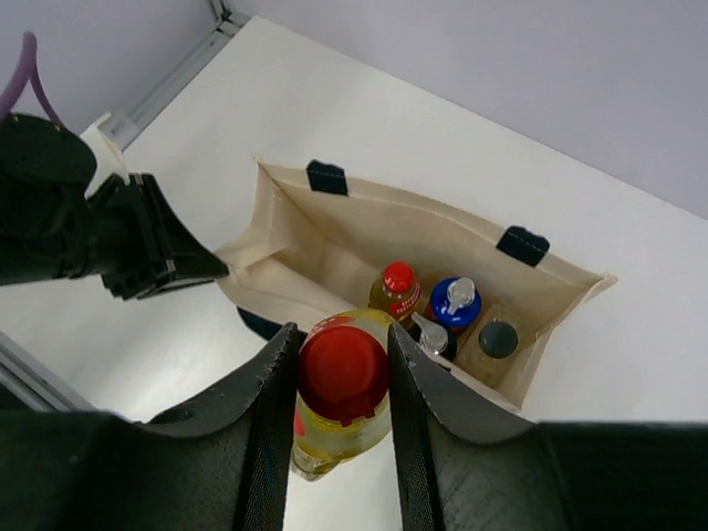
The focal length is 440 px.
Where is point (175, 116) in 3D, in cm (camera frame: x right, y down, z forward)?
(-31.5, -26.9, 75.9)

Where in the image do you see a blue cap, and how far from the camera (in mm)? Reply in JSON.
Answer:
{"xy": [454, 300], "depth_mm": 439}

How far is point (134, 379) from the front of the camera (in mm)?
595

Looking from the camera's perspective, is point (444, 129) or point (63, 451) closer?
point (63, 451)

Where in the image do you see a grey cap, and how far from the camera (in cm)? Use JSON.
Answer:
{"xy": [430, 333], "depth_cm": 42.0}

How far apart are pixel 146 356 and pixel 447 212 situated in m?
0.466

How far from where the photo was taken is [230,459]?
0.203 ft

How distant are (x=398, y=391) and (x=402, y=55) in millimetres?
723

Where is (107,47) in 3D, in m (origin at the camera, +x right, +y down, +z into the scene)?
(-0.418, -0.378, 0.728)

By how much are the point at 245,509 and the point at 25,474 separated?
4.8 cm

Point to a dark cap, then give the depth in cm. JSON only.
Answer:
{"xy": [498, 337], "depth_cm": 41.6}

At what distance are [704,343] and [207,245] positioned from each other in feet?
2.344

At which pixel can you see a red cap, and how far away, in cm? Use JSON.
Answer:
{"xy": [397, 280], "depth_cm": 41.9}

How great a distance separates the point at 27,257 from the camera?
11.20 inches

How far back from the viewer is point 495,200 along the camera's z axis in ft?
2.190

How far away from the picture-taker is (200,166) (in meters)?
0.717

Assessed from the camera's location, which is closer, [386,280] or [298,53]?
[386,280]

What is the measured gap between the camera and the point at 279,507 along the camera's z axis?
0.106 meters

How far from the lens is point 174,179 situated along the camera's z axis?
2.329ft

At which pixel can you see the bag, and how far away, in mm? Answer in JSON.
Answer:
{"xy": [322, 237], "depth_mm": 584}

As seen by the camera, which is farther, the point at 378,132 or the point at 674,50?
the point at 378,132

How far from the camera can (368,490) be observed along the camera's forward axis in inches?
21.00

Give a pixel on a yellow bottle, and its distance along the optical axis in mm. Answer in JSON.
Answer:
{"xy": [333, 437], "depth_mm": 153}
